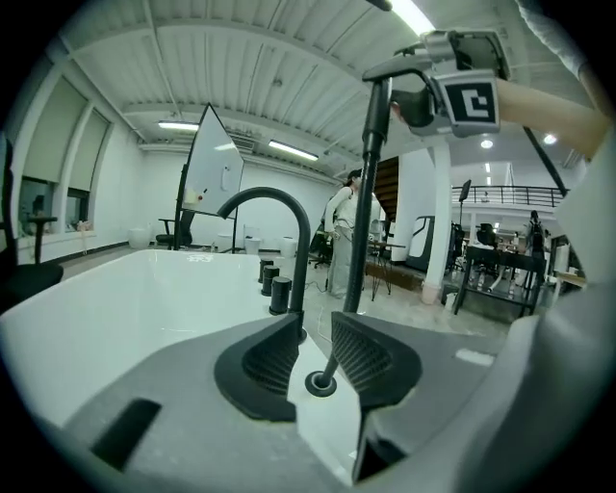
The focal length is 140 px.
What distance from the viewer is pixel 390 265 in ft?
8.811

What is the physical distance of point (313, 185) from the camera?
456.6cm

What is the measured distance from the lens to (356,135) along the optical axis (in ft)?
8.468

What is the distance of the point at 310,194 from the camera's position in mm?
4567

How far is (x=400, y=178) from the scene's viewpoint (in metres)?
2.622

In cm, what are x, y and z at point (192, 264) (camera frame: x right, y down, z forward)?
(-58.7, 9.7, 58.2)

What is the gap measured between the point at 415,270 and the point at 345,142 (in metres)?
3.131

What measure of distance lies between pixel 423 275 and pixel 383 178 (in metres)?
2.798

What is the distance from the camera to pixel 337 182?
4.619 metres

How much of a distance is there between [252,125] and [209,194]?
2153mm

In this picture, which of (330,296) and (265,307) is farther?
(330,296)

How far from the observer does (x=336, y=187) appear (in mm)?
4954

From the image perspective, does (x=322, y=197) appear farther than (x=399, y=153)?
Yes

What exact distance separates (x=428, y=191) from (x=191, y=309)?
11.322 ft

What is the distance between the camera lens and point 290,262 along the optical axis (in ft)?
11.108

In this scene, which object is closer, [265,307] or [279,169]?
[265,307]

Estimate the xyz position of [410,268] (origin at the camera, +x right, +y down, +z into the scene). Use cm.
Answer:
(192.5, 47.2, 255.8)
